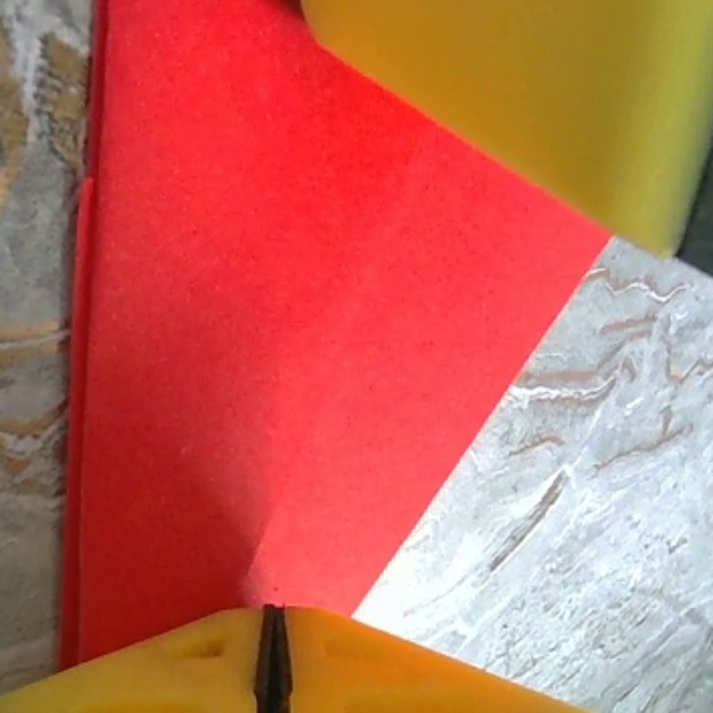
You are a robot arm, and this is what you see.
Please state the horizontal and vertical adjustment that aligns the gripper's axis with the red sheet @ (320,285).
0.5 cm right; 4.1 cm up.

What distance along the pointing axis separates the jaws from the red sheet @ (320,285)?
1.2 cm.

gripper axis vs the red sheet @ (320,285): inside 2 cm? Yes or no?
No.

